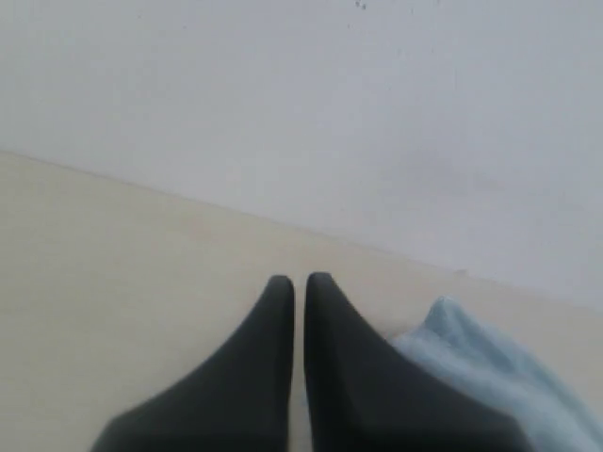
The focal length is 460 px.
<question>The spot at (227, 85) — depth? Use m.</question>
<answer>0.618 m</answer>
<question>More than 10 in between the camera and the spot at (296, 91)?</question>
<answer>Yes</answer>
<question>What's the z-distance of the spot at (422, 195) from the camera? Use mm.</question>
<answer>688 mm</answer>
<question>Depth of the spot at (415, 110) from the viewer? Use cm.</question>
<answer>63.4 cm</answer>
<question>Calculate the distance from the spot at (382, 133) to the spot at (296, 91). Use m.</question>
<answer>0.134 m</answer>
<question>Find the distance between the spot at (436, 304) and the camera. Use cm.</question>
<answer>52.2 cm</answer>
